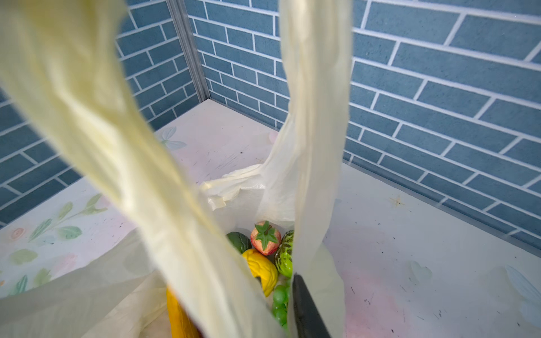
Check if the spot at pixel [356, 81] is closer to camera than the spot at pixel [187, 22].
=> yep
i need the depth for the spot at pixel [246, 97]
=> approx. 614mm
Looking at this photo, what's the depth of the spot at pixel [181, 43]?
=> approx. 586mm
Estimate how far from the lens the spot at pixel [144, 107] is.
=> approx. 580mm
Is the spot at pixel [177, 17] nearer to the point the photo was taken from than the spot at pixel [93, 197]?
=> nope
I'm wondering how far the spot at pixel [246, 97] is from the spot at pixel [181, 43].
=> approx. 250mm
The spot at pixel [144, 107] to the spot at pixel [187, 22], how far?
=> approx. 267mm
